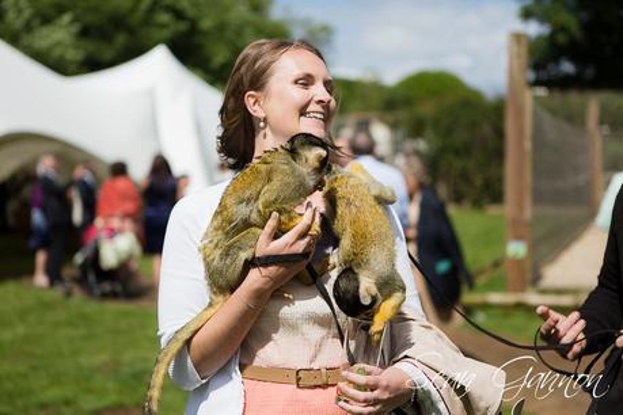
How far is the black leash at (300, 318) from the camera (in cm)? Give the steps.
Opposite edges: (241, 350), (346, 350)
Physical size: about 28.2 cm
Apparent size = 346 - 241 = 105 px
Focal length: about 880 px
Depth = focal length * physical size / apparent size = 880 * 28.2 / 105 = 236.3 cm
